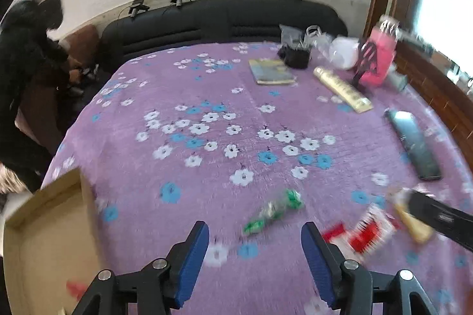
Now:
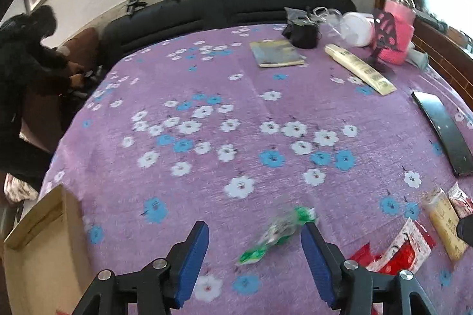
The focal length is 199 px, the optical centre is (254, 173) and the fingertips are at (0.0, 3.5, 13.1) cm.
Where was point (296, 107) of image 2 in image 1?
[287, 119]
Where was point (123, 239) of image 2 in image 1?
[139, 217]
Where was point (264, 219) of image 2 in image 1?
[261, 200]
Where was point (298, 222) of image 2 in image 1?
[288, 203]
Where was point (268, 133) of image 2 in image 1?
[264, 138]
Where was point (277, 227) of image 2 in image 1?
[272, 205]
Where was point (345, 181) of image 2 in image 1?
[323, 176]
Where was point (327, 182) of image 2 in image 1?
[310, 177]
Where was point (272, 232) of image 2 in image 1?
[268, 209]
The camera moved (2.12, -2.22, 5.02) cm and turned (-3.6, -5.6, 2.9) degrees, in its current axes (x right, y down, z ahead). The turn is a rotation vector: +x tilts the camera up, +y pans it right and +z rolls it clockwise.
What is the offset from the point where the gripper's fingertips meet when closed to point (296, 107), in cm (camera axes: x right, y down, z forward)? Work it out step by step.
Same point in image 1: (287, 119)
Lens distortion: small
Corrected for the turn = (287, 119) rotated by (3.6, 5.6, -2.9) degrees = (305, 102)
Disparity in x = 305 - 296 = 9 px, too small to triangulate
Depth ~ 23.0 cm
Right of the camera ~ 5.1 cm
Down from the camera ~ -8.1 cm
Offset = (right, down, depth) - fingertips = (5.1, -8.1, 23.0) - (0.0, 3.5, 13.1) = (5.1, -11.6, 9.9) cm
Between the fingers? no
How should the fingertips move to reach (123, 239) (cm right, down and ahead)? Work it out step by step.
Same point in image 1: (139, 217)
Lens distortion: too large to triangulate
Depth ~ 15.6 cm
Right of the camera ~ -12.8 cm
Down from the camera ~ 6.5 cm
Offset = (right, down, depth) - fingertips = (-12.8, 6.5, 15.6) - (0.0, 3.5, 13.1) = (-12.8, 3.0, 2.5) cm
Between the fingers? no
